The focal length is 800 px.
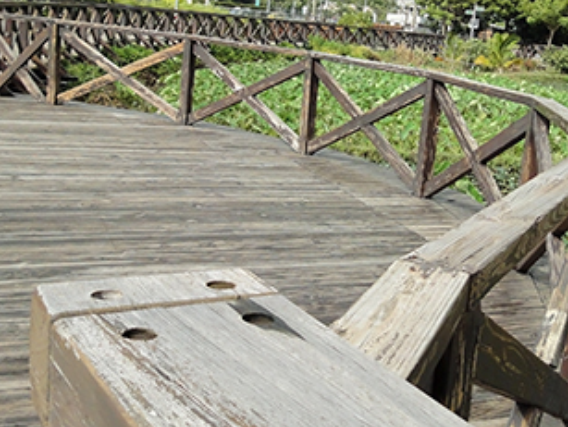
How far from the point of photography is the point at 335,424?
591 millimetres

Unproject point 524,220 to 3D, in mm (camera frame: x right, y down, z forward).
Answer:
(476, 15, 1559)

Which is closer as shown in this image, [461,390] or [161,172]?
[461,390]

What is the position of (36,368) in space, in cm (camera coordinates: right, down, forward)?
(-22, 14, 75)

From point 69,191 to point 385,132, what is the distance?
231 inches

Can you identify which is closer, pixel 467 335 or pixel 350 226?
pixel 467 335

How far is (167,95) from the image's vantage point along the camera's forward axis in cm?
1325

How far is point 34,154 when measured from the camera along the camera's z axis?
5.91 metres

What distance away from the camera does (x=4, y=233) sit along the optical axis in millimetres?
3977

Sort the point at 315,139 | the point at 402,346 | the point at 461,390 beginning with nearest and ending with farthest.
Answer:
the point at 402,346 < the point at 461,390 < the point at 315,139

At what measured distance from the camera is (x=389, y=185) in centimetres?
578

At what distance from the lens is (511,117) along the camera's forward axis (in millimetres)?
11195

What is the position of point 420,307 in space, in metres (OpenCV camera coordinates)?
(0.17, 0.12, 1.00)

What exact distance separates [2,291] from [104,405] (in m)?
2.78

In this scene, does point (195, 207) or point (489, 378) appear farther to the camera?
point (195, 207)

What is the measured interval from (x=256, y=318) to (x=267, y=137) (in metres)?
6.64

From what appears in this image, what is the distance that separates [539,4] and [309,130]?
128 ft

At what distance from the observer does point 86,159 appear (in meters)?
5.89

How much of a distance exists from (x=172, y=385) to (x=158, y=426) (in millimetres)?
61

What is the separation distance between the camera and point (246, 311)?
0.79 meters

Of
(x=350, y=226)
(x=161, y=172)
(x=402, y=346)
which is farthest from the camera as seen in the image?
(x=161, y=172)

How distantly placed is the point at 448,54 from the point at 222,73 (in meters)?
22.1

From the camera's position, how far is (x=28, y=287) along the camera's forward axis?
3.28 meters
